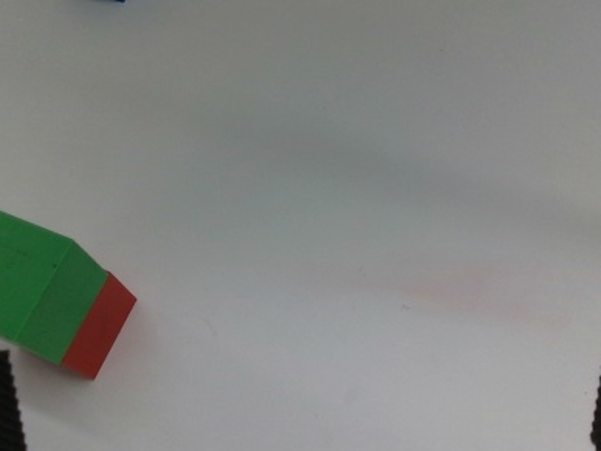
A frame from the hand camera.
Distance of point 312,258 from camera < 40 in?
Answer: Yep
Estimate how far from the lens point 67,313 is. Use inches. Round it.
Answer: Around 13 in
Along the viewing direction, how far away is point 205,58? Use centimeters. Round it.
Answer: Around 47 cm
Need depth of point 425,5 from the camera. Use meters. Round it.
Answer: Around 0.48 m
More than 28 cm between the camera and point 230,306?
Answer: Yep
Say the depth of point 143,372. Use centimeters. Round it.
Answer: Around 39 cm
